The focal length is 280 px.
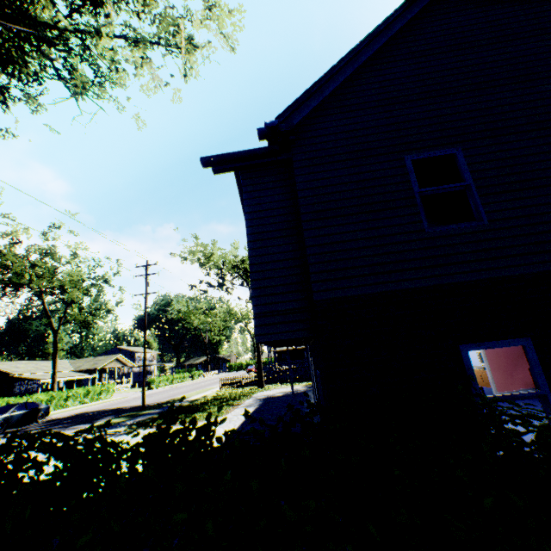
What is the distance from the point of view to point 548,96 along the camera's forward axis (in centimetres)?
528

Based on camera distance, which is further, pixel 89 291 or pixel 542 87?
pixel 89 291

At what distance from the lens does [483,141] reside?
516 cm

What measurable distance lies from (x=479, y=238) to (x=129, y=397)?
40113mm

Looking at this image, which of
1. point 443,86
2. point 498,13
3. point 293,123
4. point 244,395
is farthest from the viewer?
point 244,395

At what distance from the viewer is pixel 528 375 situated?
12.7m

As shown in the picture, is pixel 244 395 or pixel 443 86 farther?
pixel 244 395

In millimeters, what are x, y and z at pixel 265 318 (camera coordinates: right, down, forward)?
(-187, 820, 5195)

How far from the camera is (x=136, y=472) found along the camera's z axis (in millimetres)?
2141

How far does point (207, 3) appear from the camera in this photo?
1098 cm

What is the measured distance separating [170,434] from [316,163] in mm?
5007

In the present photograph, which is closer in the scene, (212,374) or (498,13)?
(498,13)

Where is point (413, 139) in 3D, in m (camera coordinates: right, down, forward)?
(2.67, -2.64, 5.32)

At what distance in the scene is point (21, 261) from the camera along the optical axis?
32812 millimetres

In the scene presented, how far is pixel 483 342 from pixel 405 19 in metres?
6.46

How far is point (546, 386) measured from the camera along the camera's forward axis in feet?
13.0

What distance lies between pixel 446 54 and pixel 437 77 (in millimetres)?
647

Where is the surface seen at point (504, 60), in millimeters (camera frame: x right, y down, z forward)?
(4661, -4380, 5617)

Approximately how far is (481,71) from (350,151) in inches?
127

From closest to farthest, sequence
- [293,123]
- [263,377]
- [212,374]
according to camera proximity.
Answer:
1. [293,123]
2. [263,377]
3. [212,374]

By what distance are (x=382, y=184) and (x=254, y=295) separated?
3186mm

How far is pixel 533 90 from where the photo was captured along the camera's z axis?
5352mm

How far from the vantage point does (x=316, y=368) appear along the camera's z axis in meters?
7.84
